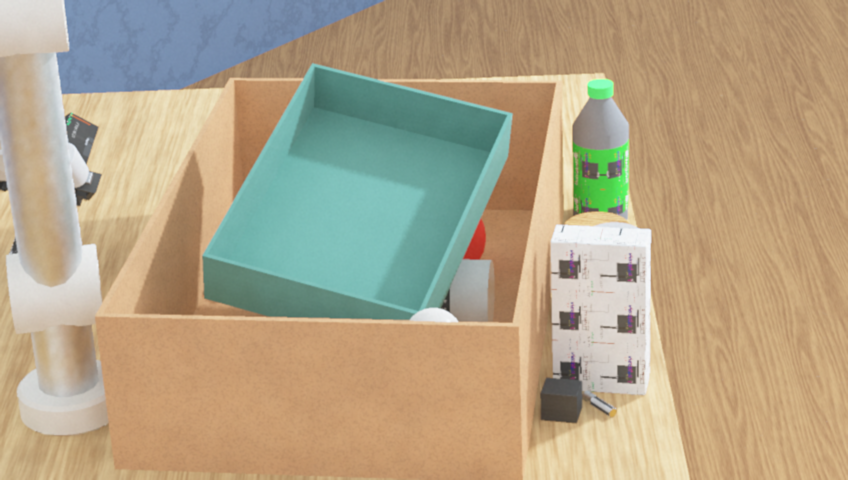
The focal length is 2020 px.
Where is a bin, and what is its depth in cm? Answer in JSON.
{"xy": [357, 202], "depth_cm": 216.7}
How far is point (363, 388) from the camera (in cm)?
189.4
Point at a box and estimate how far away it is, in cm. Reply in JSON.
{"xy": [601, 307], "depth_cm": 201.8}
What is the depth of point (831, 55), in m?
5.156
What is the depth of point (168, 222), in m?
2.132
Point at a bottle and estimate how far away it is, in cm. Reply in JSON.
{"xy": [600, 154], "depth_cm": 235.8}
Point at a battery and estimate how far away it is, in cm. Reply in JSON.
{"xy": [599, 404], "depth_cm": 202.5}
